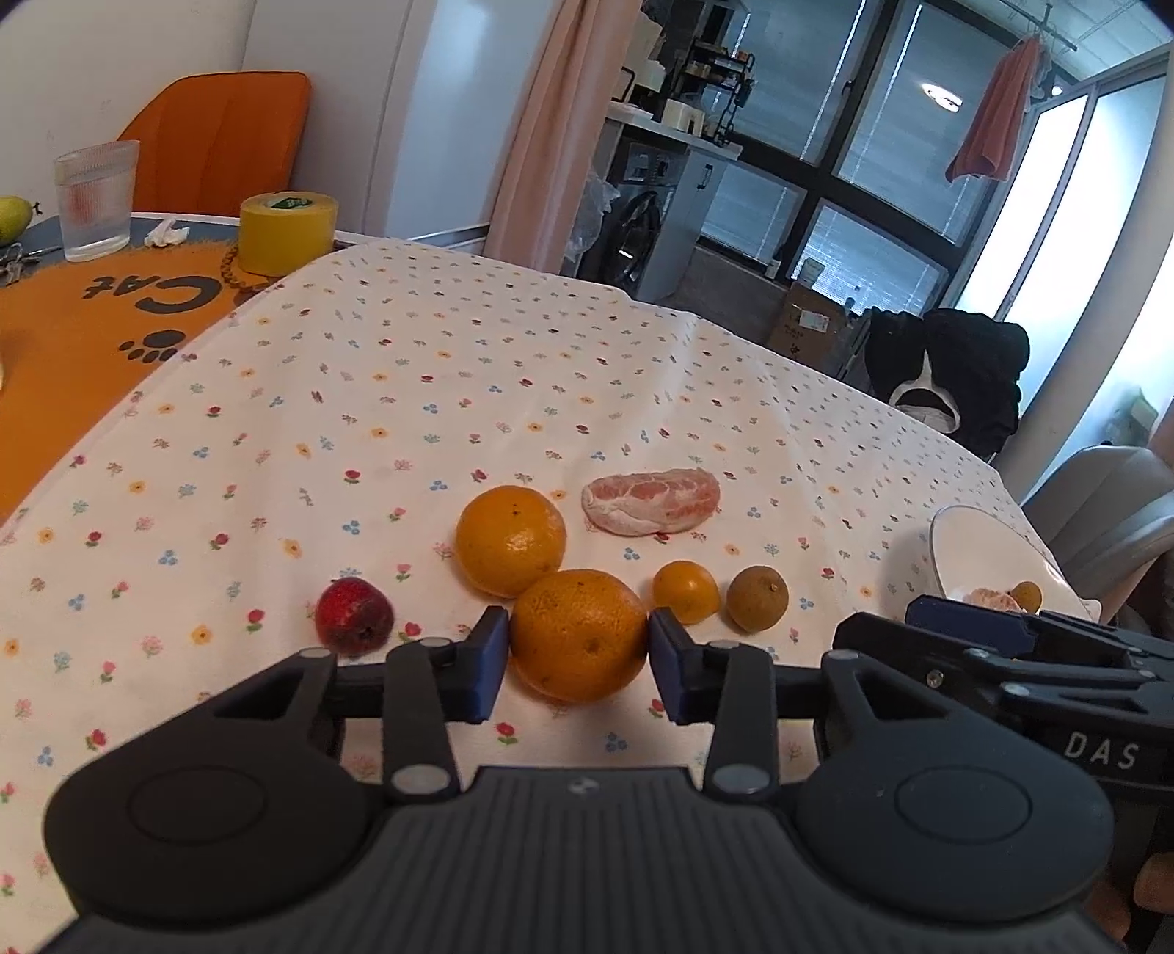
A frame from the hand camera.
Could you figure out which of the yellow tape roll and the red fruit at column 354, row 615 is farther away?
the yellow tape roll
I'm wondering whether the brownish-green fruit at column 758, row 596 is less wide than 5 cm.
yes
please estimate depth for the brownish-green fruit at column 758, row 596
approx. 20.8 cm
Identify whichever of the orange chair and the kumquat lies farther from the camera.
the orange chair
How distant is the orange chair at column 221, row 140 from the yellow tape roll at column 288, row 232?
approx. 70.3 cm
